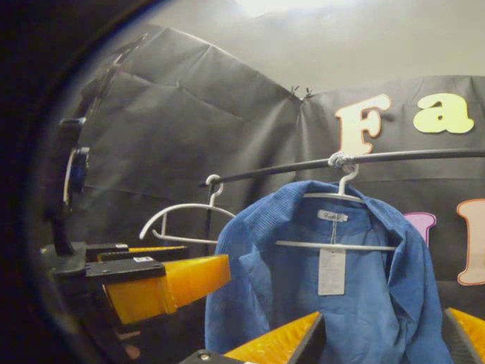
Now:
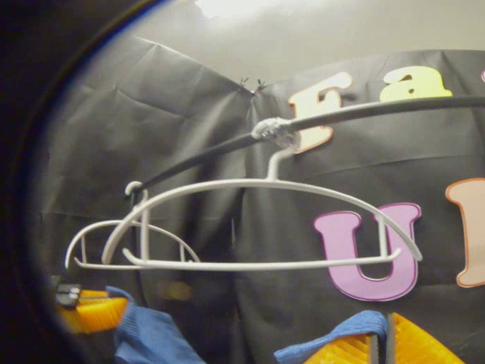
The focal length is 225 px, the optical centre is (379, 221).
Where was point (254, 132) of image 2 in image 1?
[329, 161]
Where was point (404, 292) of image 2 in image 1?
hidden
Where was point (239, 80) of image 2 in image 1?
[290, 87]
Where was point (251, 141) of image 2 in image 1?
[324, 165]
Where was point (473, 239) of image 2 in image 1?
[474, 247]
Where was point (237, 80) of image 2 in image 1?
[288, 87]
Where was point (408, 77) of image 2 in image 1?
[438, 103]
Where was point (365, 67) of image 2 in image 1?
[403, 90]
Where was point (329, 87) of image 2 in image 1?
[371, 107]
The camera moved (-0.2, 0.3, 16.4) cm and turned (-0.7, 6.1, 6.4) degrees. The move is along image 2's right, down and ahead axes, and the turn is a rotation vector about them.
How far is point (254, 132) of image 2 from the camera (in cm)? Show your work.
Match in image 1: (329, 161)
Lens distortion: too large to triangulate
Estimated depth ≈ 21.8 cm
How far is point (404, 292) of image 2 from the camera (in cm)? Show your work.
Match in image 1: hidden, so can't triangulate
Estimated depth ≈ 57.2 cm
